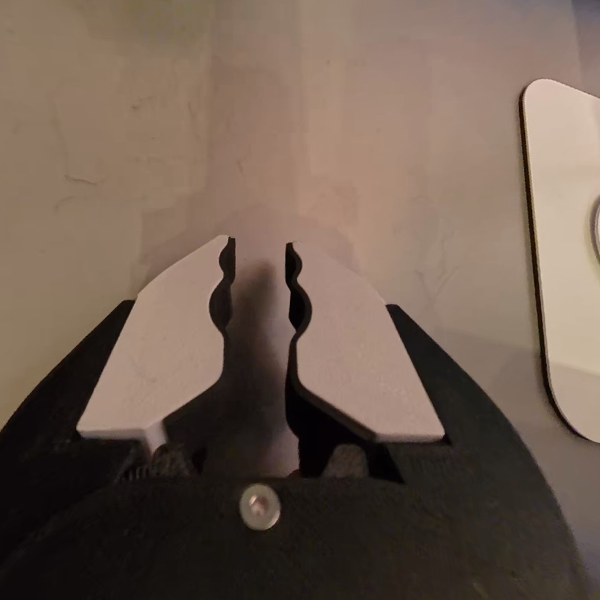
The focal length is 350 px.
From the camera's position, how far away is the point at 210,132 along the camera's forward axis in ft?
0.502

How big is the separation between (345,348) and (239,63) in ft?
0.526

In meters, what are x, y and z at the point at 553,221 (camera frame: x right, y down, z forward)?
(0.148, -0.049, 0.223)

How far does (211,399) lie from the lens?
7.1 centimetres

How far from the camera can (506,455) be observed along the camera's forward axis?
0.069 metres

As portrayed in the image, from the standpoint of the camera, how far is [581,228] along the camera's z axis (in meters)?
0.231

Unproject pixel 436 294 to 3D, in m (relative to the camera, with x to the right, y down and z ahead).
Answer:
(0.067, -0.005, 0.187)

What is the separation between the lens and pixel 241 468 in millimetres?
140

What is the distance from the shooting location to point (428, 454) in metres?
0.068

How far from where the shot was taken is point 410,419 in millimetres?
72

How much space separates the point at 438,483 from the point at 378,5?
10.12 inches

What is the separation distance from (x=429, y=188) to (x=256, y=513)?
186 mm

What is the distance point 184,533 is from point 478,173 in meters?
0.229

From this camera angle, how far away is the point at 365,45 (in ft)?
0.643

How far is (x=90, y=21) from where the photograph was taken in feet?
0.450

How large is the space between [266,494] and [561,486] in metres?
0.201

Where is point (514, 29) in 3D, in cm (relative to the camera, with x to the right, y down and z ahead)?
(15.1, -19.5, 24.7)
